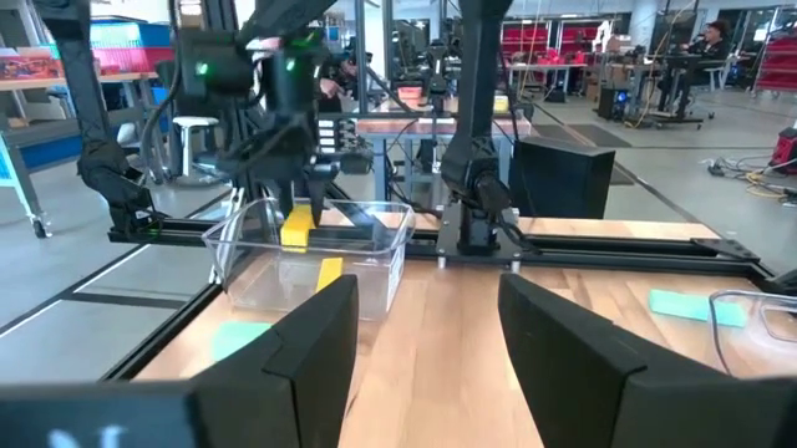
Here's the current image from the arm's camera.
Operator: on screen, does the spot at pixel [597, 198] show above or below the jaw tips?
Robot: above
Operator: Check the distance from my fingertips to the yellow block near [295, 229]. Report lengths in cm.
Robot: 42.3 cm
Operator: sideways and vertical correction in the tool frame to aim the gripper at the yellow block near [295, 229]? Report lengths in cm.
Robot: left 13.8 cm, down 13.4 cm
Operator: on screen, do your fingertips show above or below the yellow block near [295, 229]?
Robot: below
